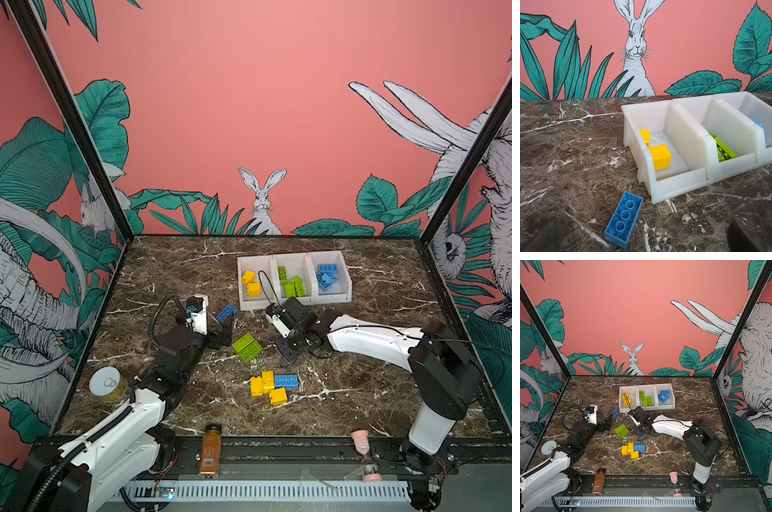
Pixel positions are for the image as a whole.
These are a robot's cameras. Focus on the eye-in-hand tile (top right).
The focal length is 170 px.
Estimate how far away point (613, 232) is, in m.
0.233
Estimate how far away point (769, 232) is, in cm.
26.8
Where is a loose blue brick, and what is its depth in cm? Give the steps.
Location: (624, 218)
Edge pixels: (613, 214), (635, 224)
Apparent span = √((635 − 613)² + (224 − 214)²) = 24 px
Physical span ≈ 3.4 cm
Depth = focal length × physical span / apparent span = 170 × 3.4 / 24 = 24.1 cm
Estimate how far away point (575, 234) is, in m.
0.238
